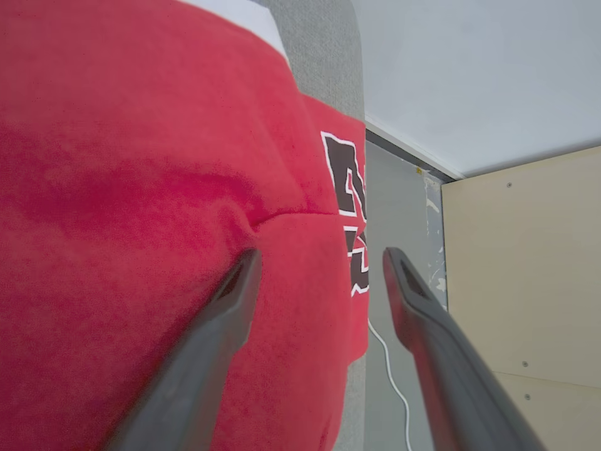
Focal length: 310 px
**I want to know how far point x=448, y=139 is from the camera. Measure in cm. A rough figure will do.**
71 cm.

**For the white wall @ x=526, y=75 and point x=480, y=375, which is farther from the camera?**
The white wall @ x=526, y=75.

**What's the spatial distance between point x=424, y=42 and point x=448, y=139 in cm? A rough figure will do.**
29 cm.

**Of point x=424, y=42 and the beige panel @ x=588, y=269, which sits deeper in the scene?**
The beige panel @ x=588, y=269.

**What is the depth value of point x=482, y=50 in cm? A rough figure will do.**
47 cm.

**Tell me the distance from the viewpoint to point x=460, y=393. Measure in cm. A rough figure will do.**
6 cm.

